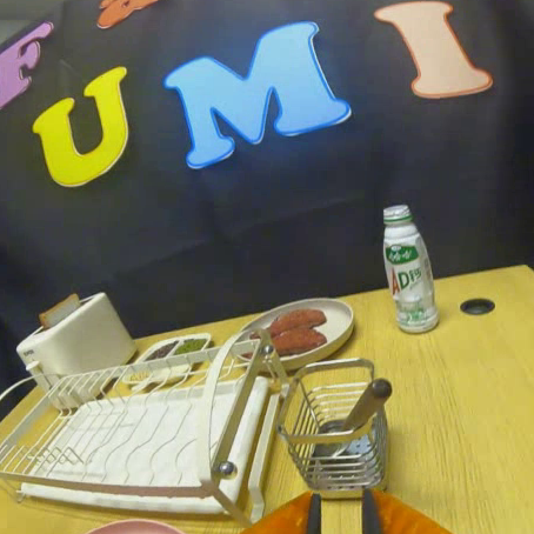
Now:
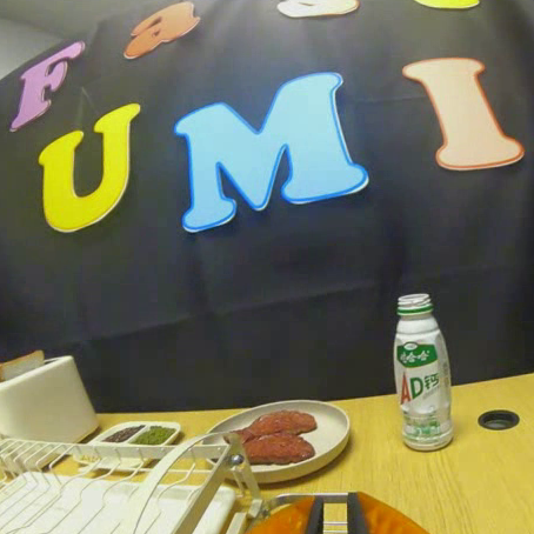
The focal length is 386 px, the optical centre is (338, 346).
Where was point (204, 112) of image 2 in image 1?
[190, 66]
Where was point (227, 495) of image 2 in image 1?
[262, 383]
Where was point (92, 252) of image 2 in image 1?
[103, 200]
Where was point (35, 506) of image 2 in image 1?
[105, 428]
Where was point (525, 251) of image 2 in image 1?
[497, 164]
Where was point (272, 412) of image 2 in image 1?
[288, 311]
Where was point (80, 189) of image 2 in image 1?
[82, 148]
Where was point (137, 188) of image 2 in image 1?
[137, 139]
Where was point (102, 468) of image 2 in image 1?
[153, 382]
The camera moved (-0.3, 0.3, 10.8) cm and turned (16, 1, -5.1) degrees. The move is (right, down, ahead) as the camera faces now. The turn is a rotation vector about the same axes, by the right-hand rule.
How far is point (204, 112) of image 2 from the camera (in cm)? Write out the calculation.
Match in image 1: (190, 66)
Lens distortion: too large to triangulate
Depth ≈ 57.5 cm
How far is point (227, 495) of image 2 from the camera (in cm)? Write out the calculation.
Match in image 1: (262, 383)
Lens distortion: too large to triangulate
Depth ≈ 36.2 cm
